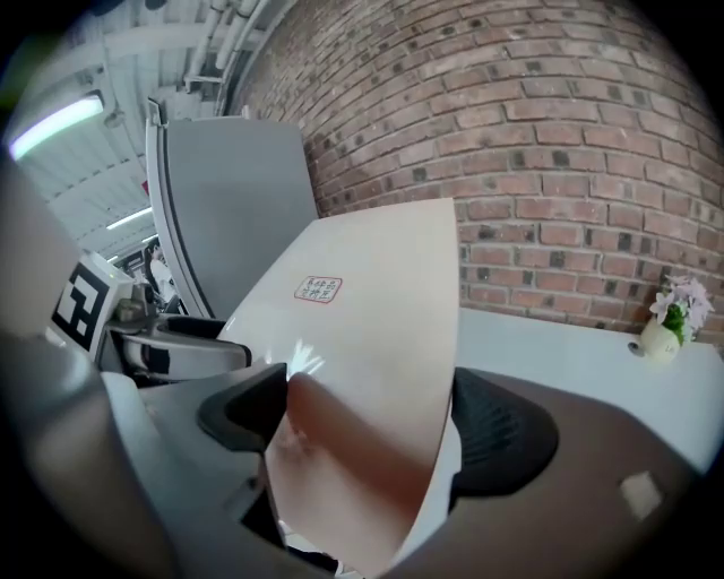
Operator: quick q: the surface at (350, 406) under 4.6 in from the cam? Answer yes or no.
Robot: yes
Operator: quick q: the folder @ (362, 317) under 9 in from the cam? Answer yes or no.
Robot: yes
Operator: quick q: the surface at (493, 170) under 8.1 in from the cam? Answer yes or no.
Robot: no
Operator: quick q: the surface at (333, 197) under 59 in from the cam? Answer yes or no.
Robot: yes
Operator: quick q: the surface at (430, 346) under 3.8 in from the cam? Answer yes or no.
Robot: yes
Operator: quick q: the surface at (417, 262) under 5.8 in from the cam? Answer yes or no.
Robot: yes
